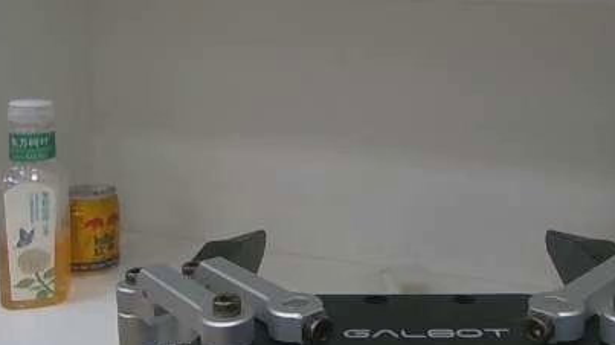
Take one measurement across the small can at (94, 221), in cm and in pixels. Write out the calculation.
Real size ~ 9.4 cm
Edge pixels: (94, 187), (94, 270)
Size in the image = 270 - 187 = 83 px
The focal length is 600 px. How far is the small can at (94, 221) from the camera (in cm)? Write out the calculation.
Distance from the camera = focal length * real size / size in the image = 600 * 9.4 / 83 = 68.0 cm
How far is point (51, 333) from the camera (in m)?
0.549
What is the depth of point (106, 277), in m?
0.668
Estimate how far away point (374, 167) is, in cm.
73.1
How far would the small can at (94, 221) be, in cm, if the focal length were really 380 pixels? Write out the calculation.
Distance from the camera = focal length * real size / size in the image = 380 * 9.4 / 83 = 43.0 cm
